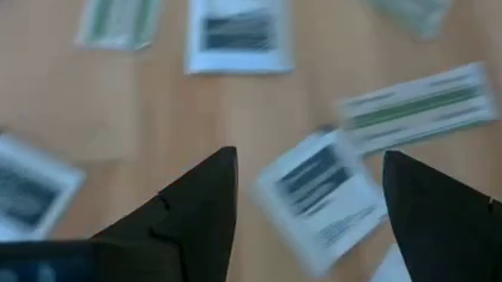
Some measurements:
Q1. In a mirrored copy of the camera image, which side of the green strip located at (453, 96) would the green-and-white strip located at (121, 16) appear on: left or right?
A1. right

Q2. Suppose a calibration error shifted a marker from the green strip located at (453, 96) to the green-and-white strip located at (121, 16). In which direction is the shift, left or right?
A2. left

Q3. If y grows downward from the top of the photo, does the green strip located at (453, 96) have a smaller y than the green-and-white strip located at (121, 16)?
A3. no

